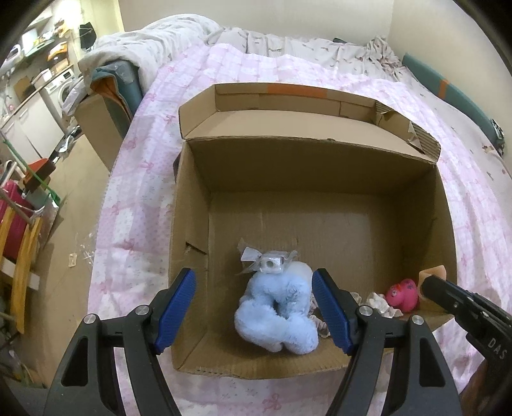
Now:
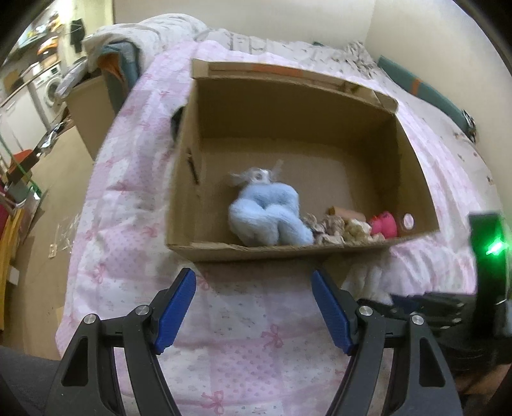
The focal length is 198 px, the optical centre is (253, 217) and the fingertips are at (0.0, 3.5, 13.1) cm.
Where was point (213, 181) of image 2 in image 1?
[223, 249]
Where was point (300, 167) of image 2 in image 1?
[319, 226]
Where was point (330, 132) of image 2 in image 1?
[358, 184]
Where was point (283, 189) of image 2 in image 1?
[294, 284]
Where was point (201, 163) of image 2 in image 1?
[209, 226]
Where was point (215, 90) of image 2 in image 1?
[215, 148]
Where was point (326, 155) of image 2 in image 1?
[349, 208]
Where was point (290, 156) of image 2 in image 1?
[308, 215]
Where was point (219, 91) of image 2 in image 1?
[220, 149]
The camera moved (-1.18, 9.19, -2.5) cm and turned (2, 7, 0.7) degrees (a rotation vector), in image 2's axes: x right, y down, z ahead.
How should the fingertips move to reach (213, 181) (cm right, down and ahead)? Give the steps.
Match in image 1: (223, 249)
Lens distortion: small
Without the rotation = (223, 249) rotated by (-2, -7, -0.7) degrees = (198, 258)
Shift in y = 258 - 181 = 77 px
Pixels from centre = 258 - 217 = 41 px
Depth = (focal length × move down - pixels from centre × move ahead) / shift = (198 × 9.19 - 41 × (-2.5)) / 77 = (1819.62 - (-102.5)) / 77 = 1922.12 / 77 = 25.0 cm
Right of the camera ≈ -5.2 cm
Down from the camera ≈ -4.7 cm
From the fingertips = (right, down, depth) - fingertips = (-5.2, -4.7, 25.0) - (0.0, 3.5, 13.1) = (-5.2, -8.2, 11.9) cm
Between the fingers? no
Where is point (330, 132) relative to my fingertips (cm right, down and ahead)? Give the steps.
Match in image 1: (358, 184)
Lens distortion: too large to triangulate
Estimated depth ≈ 26.0 cm
Right of the camera ≈ 11.5 cm
Down from the camera ≈ -12.8 cm
From the fingertips = (right, down, depth) - fingertips = (11.5, -12.8, 26.0) - (0.0, 3.5, 13.1) = (11.5, -16.3, 12.9) cm
Between the fingers? no
